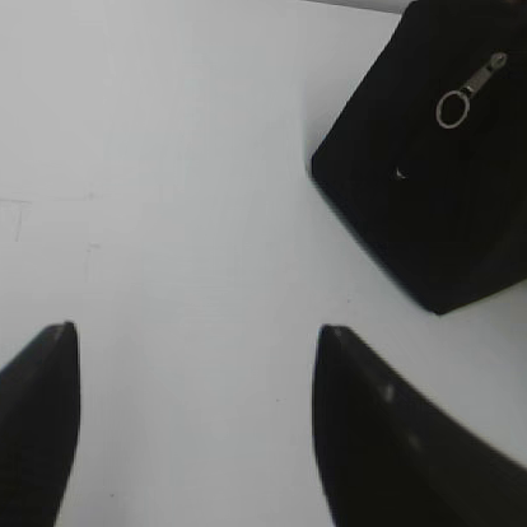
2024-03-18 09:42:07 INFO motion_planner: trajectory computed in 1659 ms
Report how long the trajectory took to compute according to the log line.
1659 ms
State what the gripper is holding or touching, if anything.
The gripper isn't holding anything.
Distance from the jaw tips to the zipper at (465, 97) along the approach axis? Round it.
23 cm.
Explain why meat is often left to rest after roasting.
Resting lets the juices settle back into the meat, so less is lost when it is cut.
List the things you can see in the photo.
A black item with a metal zipper pull, a white surface with faint marks, and two dark gripper fingers.
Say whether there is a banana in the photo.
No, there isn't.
